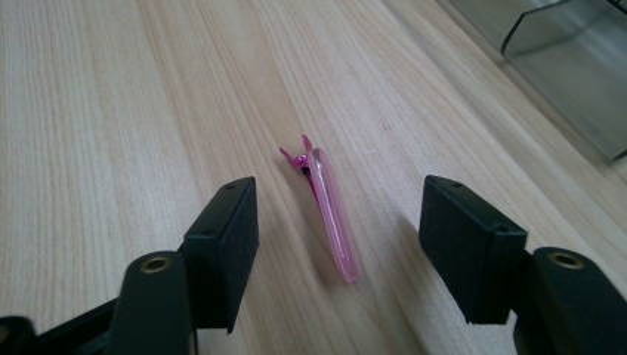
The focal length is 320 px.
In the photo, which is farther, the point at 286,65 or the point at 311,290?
the point at 286,65

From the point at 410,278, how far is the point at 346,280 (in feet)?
0.07

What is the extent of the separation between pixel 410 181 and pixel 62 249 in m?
0.12

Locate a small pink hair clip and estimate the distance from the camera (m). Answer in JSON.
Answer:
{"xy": [330, 213], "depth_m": 0.108}

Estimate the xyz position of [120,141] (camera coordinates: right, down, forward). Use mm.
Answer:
(-75, -15, 125)

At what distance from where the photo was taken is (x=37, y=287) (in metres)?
0.10

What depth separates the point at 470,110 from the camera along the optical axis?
134 mm

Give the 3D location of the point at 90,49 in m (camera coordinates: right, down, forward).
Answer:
(-0.102, -0.060, 0.147)

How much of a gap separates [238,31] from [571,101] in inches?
5.81

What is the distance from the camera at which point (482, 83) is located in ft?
0.46

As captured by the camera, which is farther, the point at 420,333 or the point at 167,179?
the point at 167,179

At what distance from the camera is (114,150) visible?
0.12 metres

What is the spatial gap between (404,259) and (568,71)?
0.11m

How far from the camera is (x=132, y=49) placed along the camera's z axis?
14.8 centimetres

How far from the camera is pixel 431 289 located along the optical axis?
101 millimetres

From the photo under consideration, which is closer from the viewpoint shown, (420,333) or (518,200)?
(420,333)

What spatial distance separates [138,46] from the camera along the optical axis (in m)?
0.15

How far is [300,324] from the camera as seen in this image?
0.10 meters
